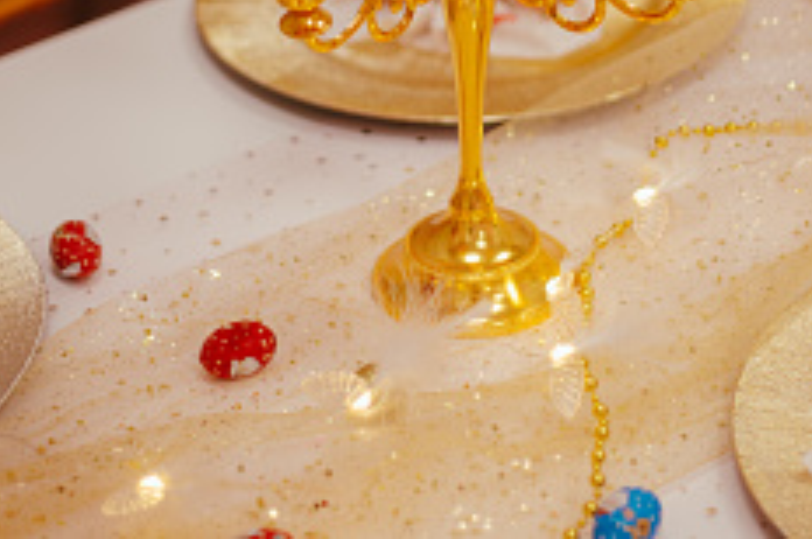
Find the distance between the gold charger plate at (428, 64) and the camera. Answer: Somewhere near 1.62 metres.
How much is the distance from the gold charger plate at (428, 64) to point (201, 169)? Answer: Approximately 0.15 metres.
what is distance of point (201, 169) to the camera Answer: It's roughly 1.56 metres from the lens.
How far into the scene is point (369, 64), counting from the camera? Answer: 1.62 metres or so.
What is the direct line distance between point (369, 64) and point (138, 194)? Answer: Roughly 0.16 metres in a straight line.
